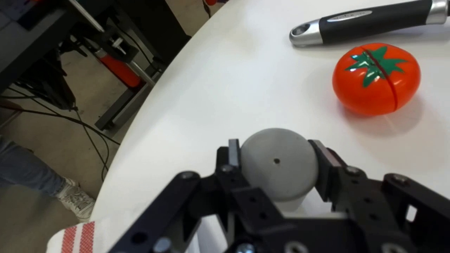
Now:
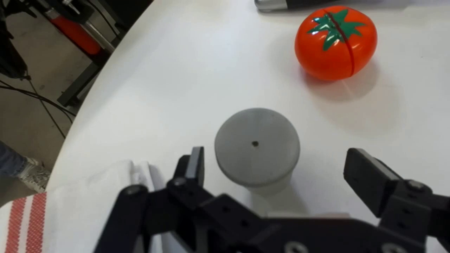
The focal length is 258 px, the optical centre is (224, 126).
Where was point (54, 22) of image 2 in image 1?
[102, 60]
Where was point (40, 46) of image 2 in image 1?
[82, 74]
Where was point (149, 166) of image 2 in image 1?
hidden
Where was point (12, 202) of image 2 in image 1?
[64, 230]
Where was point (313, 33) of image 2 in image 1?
[351, 70]
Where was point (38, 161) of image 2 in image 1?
[75, 181]
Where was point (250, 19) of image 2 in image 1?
[284, 54]
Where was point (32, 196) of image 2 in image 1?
[82, 225]
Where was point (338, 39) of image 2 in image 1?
[378, 76]
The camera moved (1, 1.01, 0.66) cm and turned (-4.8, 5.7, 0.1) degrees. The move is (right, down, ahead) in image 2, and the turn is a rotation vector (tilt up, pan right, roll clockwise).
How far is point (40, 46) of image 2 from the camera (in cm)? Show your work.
Same point in image 1: (82, 74)
Lens distortion: small
With the camera's turn undone = (82, 74) rotated by (4.8, -5.7, -0.1) degrees = (43, 47)
Shift in x = 43 - 40 = 3 px, too small to triangulate
Estimated depth ≈ 165.1 cm
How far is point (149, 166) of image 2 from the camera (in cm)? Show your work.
Same point in image 1: hidden, so can't triangulate
Estimated depth ≈ 22.9 cm
